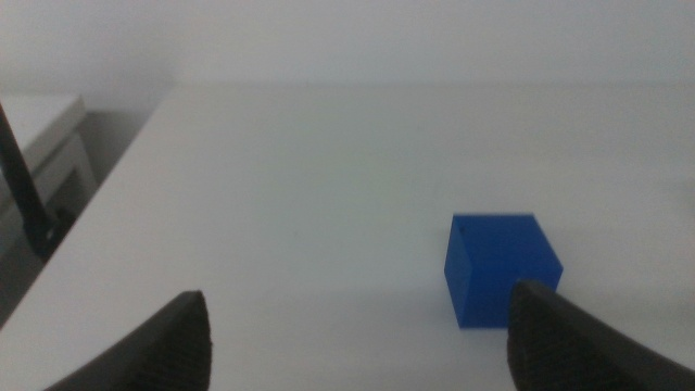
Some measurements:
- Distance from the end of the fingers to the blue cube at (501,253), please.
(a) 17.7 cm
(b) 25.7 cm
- a
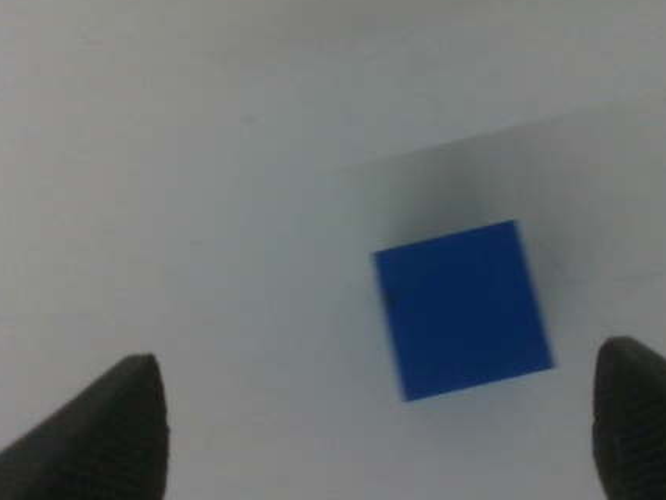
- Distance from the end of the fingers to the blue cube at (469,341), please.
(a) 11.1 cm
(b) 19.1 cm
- a
